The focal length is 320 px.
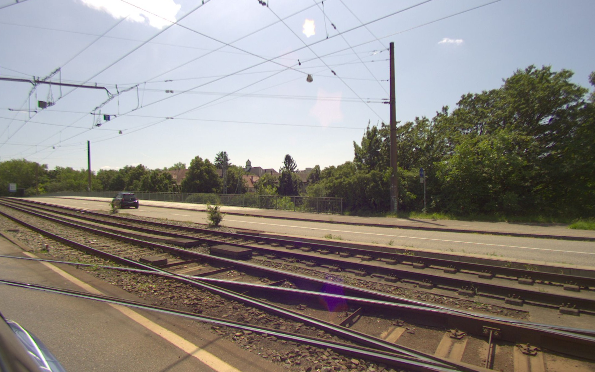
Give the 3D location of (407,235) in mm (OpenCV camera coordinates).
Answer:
(4233, 1850, 12461)

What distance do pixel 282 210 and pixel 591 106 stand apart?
21.7 metres

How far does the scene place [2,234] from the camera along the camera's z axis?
37.3ft

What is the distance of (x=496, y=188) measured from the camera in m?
20.4

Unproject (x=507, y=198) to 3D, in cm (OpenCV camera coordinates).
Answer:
(1261, 76, 1961)

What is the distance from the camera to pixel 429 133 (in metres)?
23.6

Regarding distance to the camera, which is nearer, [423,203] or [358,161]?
[423,203]

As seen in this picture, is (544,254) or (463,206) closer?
(544,254)

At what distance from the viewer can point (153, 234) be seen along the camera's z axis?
11.6 metres

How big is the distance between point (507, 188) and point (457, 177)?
419 centimetres

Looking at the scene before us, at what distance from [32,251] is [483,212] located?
70.2 feet

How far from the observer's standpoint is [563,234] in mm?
12137

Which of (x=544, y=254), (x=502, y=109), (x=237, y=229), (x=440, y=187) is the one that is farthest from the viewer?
(x=502, y=109)

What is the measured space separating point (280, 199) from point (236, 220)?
14590mm

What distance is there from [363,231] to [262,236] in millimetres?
5105

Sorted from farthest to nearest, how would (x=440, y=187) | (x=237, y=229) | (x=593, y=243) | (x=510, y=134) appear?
(x=440, y=187), (x=510, y=134), (x=237, y=229), (x=593, y=243)

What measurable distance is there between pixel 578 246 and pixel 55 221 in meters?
23.2

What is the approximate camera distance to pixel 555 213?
20.3 metres

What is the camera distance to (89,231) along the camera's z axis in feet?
44.7

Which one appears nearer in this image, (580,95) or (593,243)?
(593,243)

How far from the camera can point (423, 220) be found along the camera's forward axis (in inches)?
706

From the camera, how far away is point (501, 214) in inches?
782

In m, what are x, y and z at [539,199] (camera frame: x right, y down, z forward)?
(14.48, 0.80, 19.56)
